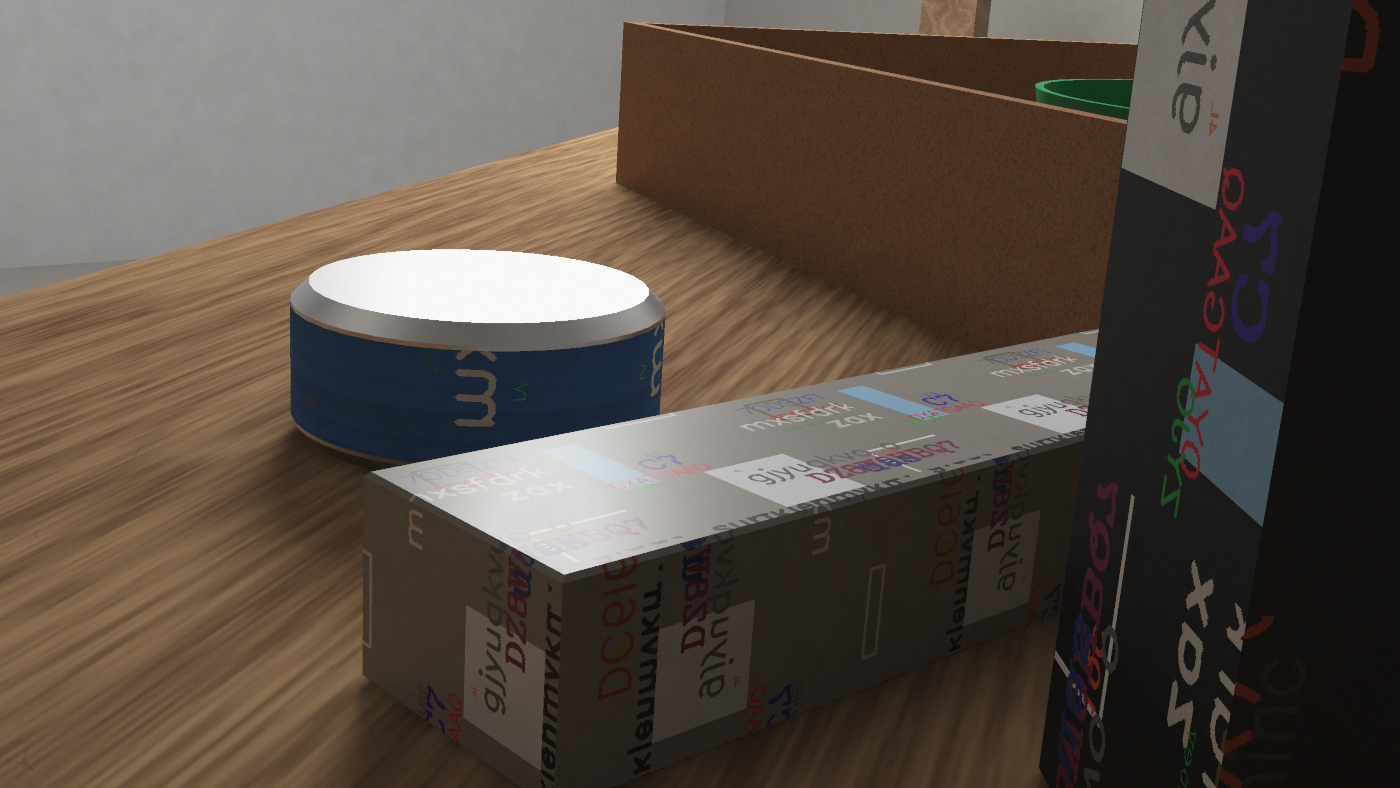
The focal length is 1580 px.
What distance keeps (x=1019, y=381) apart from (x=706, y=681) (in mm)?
114

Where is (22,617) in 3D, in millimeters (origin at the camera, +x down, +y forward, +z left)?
(37, 260, 111)

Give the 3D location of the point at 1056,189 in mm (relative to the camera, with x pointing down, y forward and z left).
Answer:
(-56, 437, -98)

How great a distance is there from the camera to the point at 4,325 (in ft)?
1.425

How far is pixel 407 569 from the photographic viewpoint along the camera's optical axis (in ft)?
0.758

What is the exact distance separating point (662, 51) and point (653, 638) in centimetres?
51.0

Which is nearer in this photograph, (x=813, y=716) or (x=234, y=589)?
(x=813, y=716)

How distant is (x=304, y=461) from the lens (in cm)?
34.2

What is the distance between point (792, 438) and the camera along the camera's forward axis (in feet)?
0.872

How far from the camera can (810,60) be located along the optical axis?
566mm

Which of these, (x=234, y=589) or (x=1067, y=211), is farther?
(x=1067, y=211)

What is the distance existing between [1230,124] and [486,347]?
7.23 inches

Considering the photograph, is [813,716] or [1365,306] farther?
[813,716]

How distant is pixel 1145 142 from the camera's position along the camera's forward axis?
19.8 centimetres

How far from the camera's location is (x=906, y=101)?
50.7cm

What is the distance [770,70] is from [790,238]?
0.065 metres

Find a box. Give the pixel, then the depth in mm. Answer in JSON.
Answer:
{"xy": [721, 560], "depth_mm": 222}

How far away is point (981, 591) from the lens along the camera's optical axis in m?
0.268
